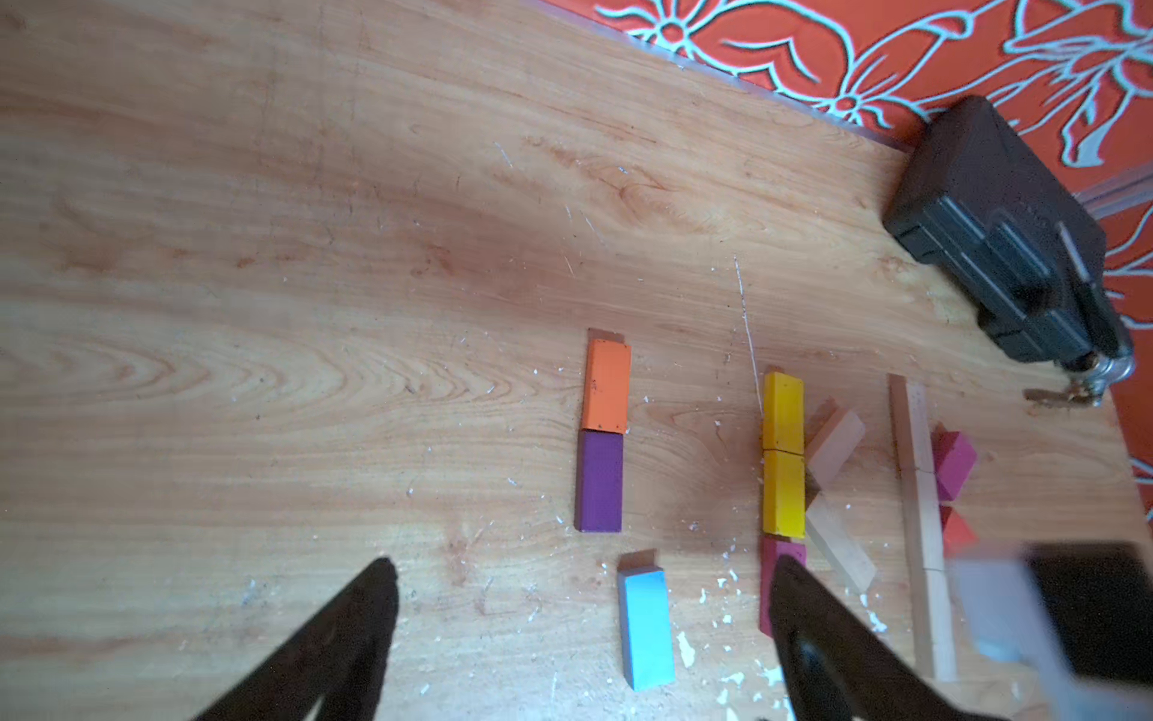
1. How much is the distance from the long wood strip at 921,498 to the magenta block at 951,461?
approximately 0.056m
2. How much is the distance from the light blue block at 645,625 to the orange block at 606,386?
approximately 0.144m
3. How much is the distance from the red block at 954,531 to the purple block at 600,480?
approximately 0.339m
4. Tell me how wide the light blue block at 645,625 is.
approximately 0.033m
